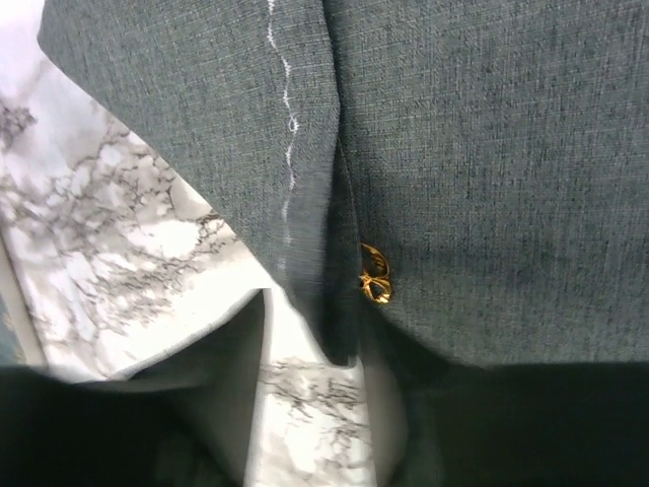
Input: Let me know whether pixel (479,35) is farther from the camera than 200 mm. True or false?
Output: False.
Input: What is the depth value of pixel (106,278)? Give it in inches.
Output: 12.2 in.
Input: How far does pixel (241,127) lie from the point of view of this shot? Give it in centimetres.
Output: 17.5 cm.
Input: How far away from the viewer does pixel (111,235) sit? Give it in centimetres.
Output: 28.6 cm.
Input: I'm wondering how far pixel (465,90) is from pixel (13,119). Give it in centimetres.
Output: 33.1 cm.
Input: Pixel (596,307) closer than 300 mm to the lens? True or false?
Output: True.
